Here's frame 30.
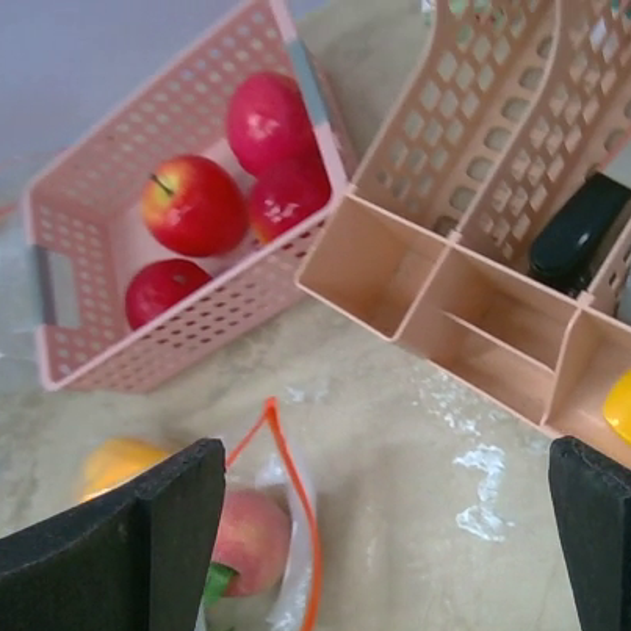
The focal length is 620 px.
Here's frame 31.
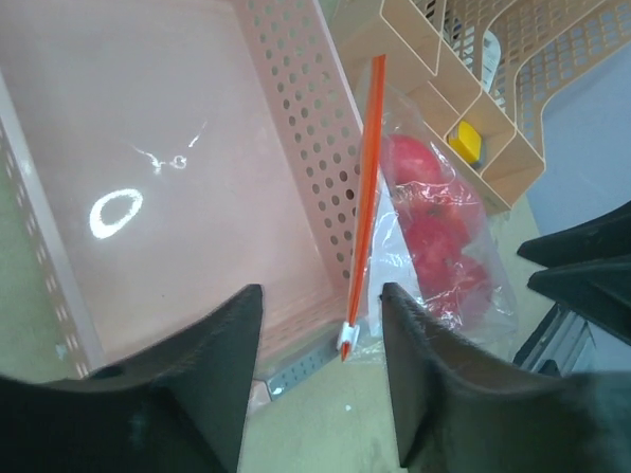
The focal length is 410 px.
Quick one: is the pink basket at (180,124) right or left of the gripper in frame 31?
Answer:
left
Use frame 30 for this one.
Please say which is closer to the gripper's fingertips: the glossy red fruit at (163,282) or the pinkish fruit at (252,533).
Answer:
pinkish fruit
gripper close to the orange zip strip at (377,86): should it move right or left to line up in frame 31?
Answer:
right
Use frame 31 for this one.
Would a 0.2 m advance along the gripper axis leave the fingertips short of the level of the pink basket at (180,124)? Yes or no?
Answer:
no
